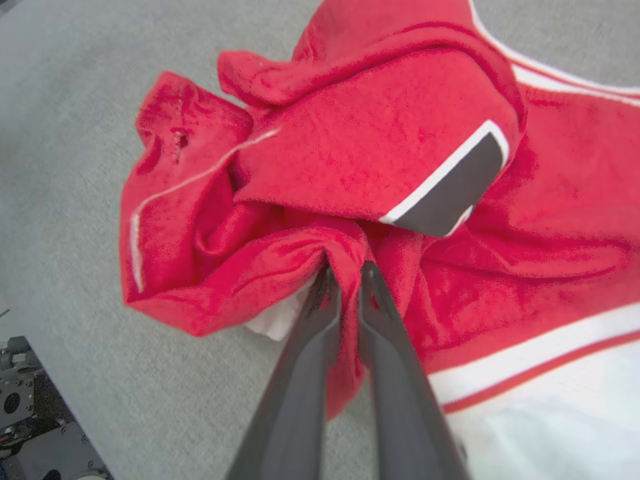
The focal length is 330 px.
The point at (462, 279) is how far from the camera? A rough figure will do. 14 cm
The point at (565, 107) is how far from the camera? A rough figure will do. 15 cm
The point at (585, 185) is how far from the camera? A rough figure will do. 13 cm
